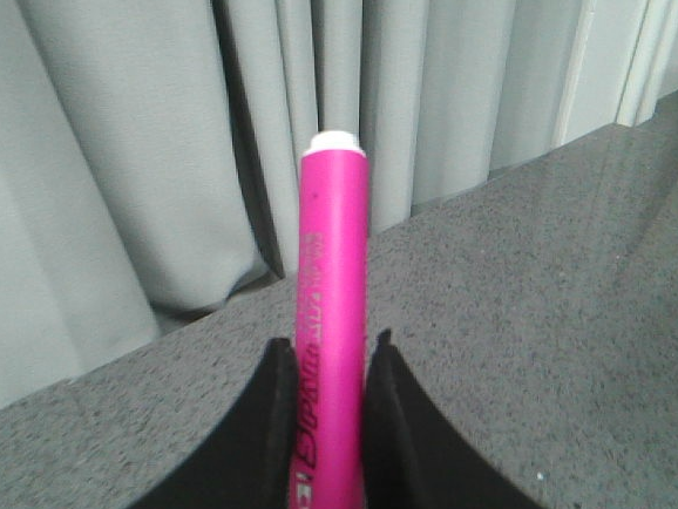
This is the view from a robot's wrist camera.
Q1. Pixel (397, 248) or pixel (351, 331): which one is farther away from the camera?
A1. Pixel (397, 248)

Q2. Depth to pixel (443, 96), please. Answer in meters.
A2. Approximately 0.541 m

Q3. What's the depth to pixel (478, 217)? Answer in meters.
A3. Approximately 0.536 m

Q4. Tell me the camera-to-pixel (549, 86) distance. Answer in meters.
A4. Approximately 0.611 m

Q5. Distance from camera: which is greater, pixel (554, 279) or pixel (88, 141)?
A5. Pixel (554, 279)

